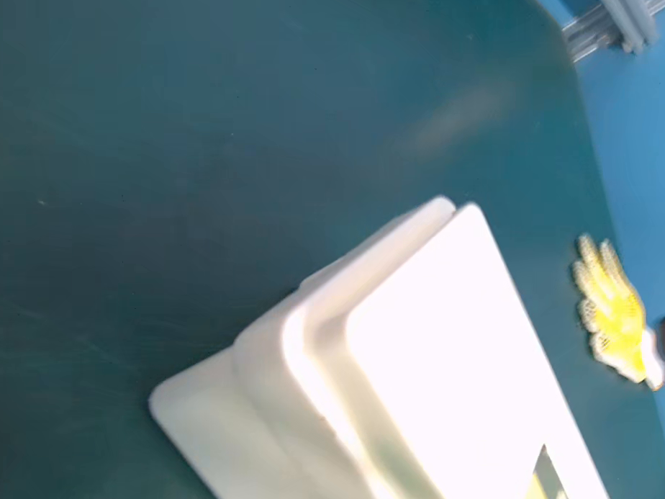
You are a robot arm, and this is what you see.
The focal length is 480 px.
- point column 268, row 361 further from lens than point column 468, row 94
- No.
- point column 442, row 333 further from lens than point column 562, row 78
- No.
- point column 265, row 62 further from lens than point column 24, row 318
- Yes.
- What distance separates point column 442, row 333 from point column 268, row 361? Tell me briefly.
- A string stretched from point column 442, row 333 to point column 268, row 361 would measure 4.3 centimeters.
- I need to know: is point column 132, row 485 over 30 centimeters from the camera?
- No.
